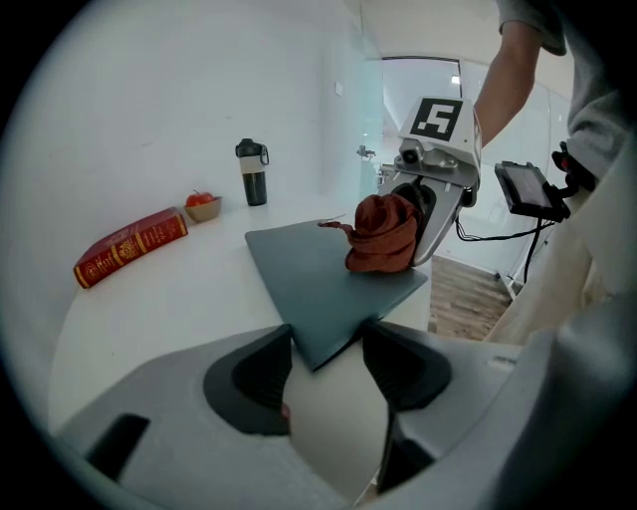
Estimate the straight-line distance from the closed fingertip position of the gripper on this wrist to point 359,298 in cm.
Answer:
3.3

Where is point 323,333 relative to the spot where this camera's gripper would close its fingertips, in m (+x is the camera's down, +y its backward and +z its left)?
(0.005, 0.007, 0.005)

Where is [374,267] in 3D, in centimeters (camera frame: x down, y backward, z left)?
(1.3, -14.0, -5.3)

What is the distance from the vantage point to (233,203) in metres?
0.501

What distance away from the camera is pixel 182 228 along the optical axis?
0.267 m

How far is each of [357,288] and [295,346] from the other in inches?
2.79

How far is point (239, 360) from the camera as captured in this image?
0.047 m

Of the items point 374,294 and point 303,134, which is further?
point 303,134

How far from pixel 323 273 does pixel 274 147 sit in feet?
2.164

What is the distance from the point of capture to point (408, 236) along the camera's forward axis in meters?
0.130

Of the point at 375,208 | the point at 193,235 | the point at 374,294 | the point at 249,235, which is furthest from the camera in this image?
the point at 193,235

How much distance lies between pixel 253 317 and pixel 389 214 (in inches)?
6.30

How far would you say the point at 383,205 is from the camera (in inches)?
5.74

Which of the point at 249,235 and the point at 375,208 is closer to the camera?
the point at 375,208

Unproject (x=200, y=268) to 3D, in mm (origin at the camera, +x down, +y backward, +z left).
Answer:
(21, -184, 173)

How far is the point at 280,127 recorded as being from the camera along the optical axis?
0.535 meters

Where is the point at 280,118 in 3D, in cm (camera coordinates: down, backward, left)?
(-60.0, -51.6, 17.7)

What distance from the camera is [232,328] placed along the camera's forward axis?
0.114 meters

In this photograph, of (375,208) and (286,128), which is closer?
(375,208)

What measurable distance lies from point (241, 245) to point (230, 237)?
0.053 metres

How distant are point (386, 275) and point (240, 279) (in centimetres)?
16.3

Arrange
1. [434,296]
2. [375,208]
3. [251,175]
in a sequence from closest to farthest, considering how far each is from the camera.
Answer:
[375,208], [251,175], [434,296]

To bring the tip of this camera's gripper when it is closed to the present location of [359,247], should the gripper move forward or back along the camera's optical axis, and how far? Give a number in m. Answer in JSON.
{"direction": "forward", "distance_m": 0.030}

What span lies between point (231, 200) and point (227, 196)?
2.1 cm

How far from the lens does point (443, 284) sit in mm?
1332

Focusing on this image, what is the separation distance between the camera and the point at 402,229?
12.8 cm

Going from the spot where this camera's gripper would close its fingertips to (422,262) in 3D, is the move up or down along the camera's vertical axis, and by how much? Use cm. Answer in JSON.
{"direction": "up", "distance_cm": 4.4}
